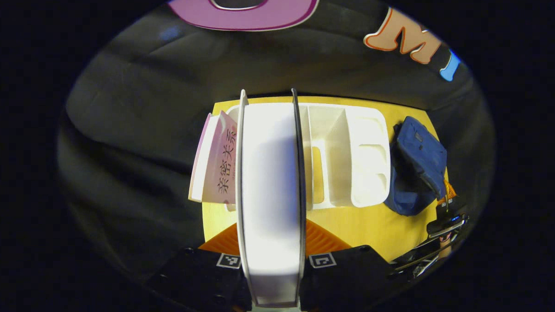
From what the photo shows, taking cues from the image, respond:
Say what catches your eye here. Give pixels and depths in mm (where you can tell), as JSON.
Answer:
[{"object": "table", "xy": [362, 227], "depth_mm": 374}, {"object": "thick book", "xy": [269, 191], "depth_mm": 88}, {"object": "blue schoolbag", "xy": [417, 165]}, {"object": "white bookshelf", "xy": [348, 158], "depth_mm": 284}]

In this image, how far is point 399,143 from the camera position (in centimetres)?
37.4

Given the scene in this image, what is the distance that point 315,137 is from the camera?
17.09 inches

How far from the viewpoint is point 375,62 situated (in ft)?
0.89

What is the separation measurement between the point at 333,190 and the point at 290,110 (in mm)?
327

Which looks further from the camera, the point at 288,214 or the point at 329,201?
the point at 329,201

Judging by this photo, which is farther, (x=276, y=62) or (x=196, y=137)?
(x=196, y=137)

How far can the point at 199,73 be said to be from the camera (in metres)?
0.32

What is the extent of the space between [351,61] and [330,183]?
404mm

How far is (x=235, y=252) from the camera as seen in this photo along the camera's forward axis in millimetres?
77

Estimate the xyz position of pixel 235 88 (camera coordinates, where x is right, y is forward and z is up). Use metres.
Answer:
(-0.138, 0.425, 0.254)

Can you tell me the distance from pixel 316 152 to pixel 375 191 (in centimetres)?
22.7

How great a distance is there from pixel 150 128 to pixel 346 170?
595 mm

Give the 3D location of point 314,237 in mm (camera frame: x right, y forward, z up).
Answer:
(29, 96, -72)

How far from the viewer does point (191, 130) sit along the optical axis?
519 millimetres

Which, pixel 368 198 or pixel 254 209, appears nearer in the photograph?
pixel 254 209

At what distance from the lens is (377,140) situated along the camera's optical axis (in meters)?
0.26

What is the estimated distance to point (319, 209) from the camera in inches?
15.68
